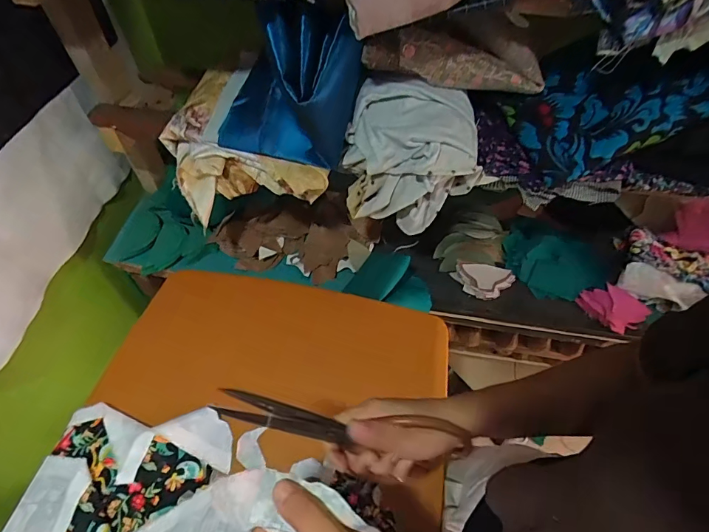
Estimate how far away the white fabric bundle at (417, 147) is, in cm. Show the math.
Opposite edges: (415, 79), (415, 235)
True size ~ 23.1 cm
Size in the image = 235 - 79 = 156 px
Focal length ~ 420 px
Depth = focal length * true size / size in the image = 420 * 23.1 / 156 = 62.2 cm
